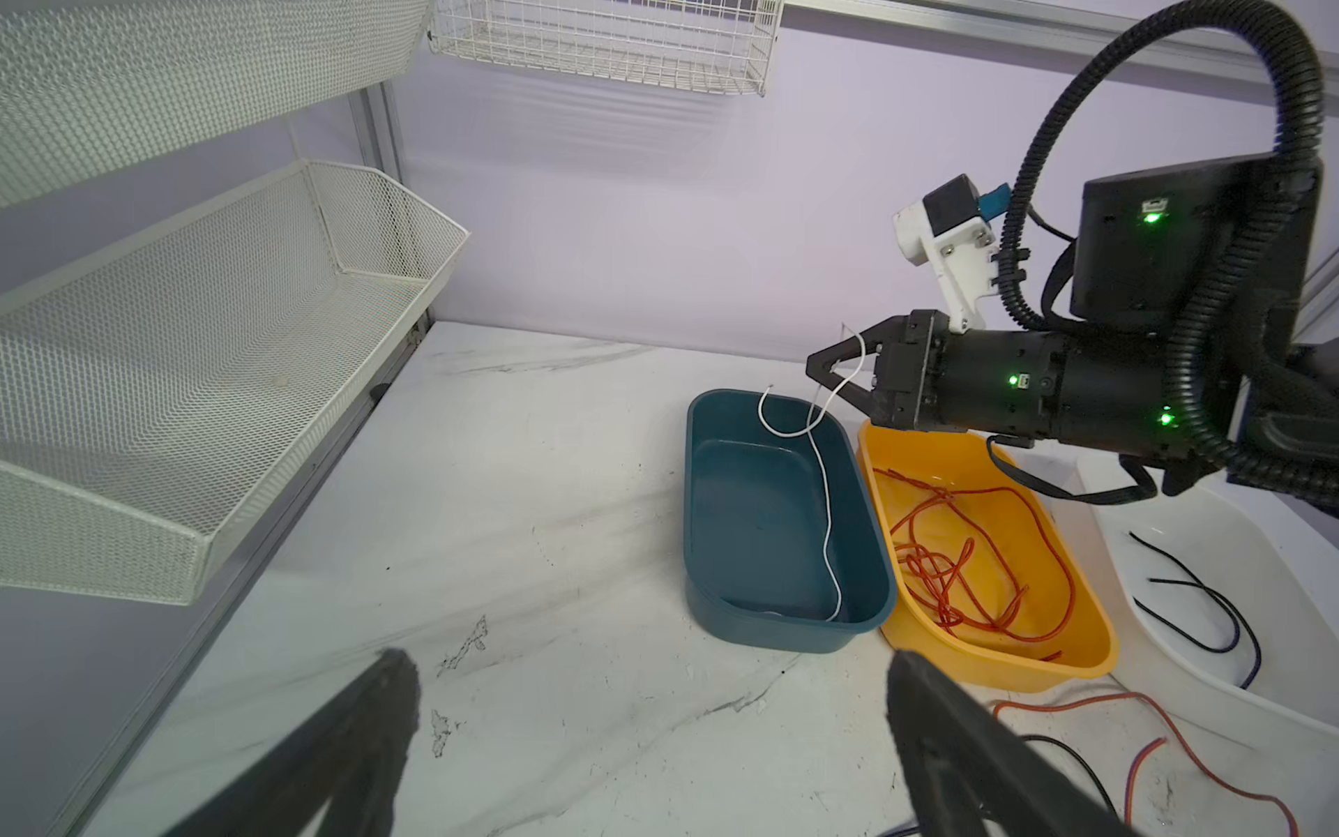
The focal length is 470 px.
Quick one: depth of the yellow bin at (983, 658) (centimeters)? It's roughly 32.6 cm from the lens.
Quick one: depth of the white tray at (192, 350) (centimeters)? It's roughly 31.7 cm from the lens.
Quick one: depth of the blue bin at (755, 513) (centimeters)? It's roughly 47.0 cm from the lens.
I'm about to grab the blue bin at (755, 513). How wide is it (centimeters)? About 16.9 cm, judging by the image.
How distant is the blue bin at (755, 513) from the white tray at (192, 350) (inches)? About 18.0 in.
